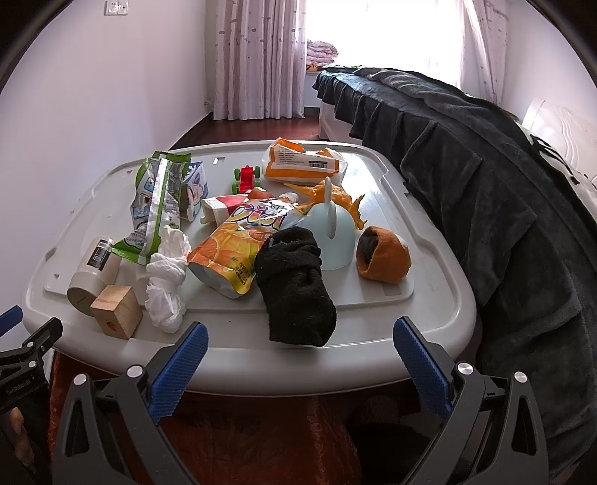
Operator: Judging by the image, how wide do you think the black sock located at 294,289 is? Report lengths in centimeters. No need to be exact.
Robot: Approx. 5 centimeters.
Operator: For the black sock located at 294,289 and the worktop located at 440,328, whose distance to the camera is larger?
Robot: The worktop.
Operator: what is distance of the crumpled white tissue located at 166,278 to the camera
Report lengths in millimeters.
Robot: Approx. 165 millimeters.
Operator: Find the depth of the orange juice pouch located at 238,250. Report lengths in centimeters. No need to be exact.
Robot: Approx. 19 centimeters.
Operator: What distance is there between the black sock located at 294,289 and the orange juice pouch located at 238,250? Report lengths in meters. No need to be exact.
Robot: Approx. 0.07 meters.
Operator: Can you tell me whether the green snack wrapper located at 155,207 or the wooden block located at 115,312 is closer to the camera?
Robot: The wooden block.
